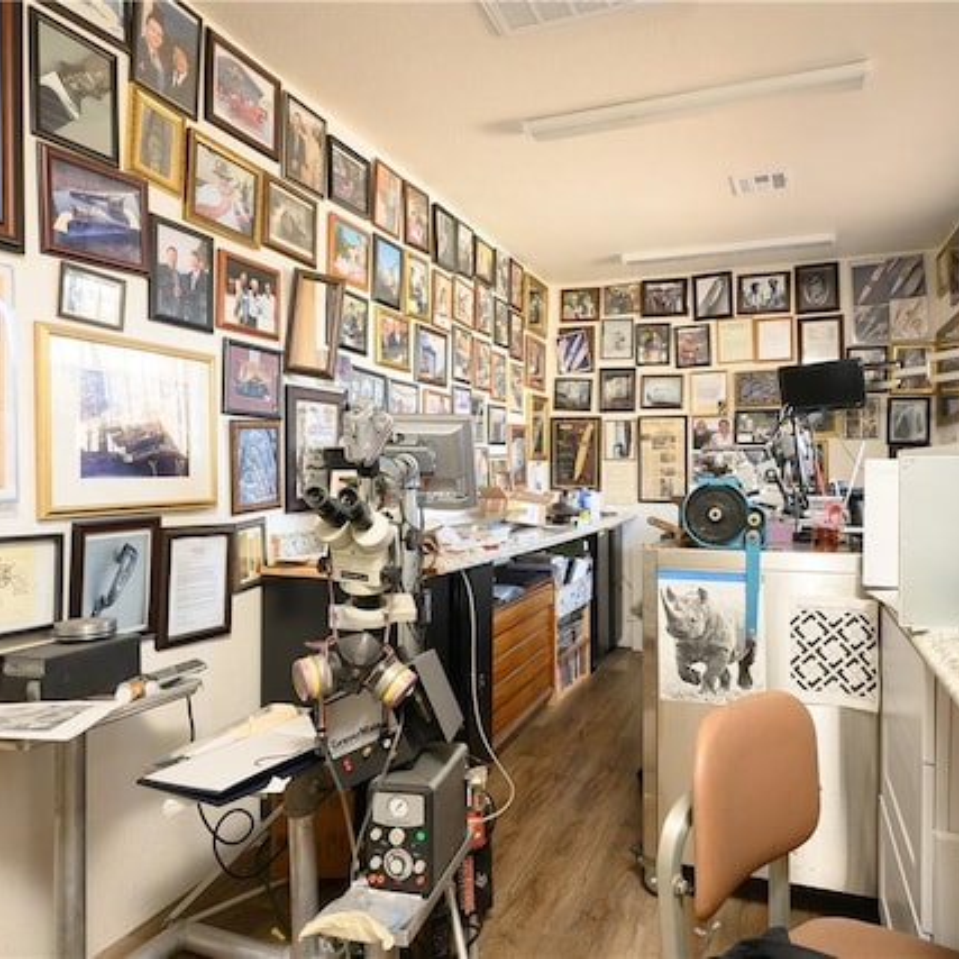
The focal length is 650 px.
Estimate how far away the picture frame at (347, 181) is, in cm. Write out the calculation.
Edges: (329, 135), (369, 216)
Real size ≈ 37.7 cm
Size in the image = √((369 − 329)² + (216 − 135)²) = 90 px
Depth = focal length × real size ÷ size in the image = 650 × 37.7 ÷ 90 = 272.3 cm
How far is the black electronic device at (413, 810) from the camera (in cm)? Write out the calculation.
Edges: (425, 749), (424, 896)
Real size ≈ 31.1 cm
Size in the image = √((425 − 424)² + (896 − 749)²) = 147 px
Depth = focal length × real size ÷ size in the image = 650 × 31.1 ÷ 147 = 137.5 cm
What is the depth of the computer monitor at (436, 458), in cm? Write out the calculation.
Edges: (433, 415), (433, 509)
Real size ≈ 28.0 cm
Size in the image = 509 − 415 = 94 px
Depth = focal length × real size ÷ size in the image = 650 × 28.0 ÷ 94 = 193.6 cm
